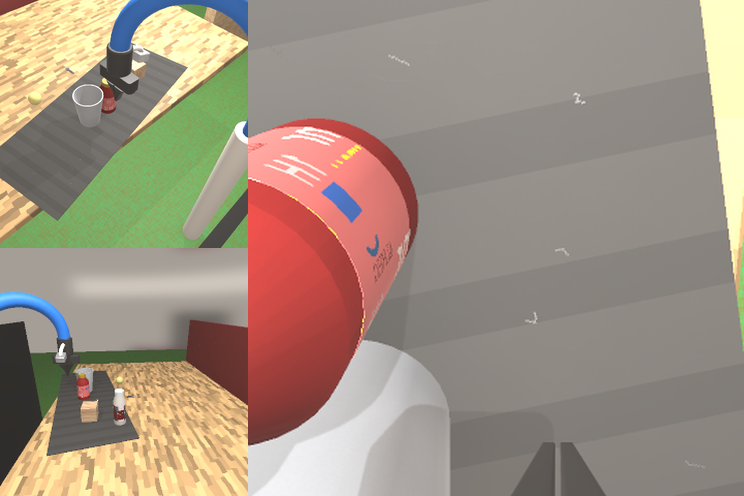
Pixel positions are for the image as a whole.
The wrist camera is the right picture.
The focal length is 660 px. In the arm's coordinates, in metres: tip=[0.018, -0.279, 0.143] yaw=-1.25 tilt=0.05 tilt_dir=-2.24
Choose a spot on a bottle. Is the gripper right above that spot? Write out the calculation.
Bottle: at (260, 287)
Spot straight below the gripper: (547, 269)
Error right in the image ≈ -0.048 m
Error up in the image ≈ 0.033 m (measured parallel to the ground, though from here the point appears below the landing spot)
Image right, in the arm's axes = (cos(yaw), sin(yaw)) = (cos(-1.25), sin(-1.25)) = (0.315, -0.949)
Image up, in the arm's axes = (-sin(yaw), cos(yaw)) = (0.949, 0.315)
Move = error right · image right + error up · image up = -0.048 · (0.315, -0.949) + 0.033 · (0.949, 0.315) = (0.016, 0.056) m
Target = tip + move = (0.018, -0.279) + (0.016, 0.056) = (0.034, -0.223) m
Distance to move = √(0.016² + 0.056²) = 0.058 m
Lined up (within 0.02 m)? 0.058 ≥ 0.02, so no
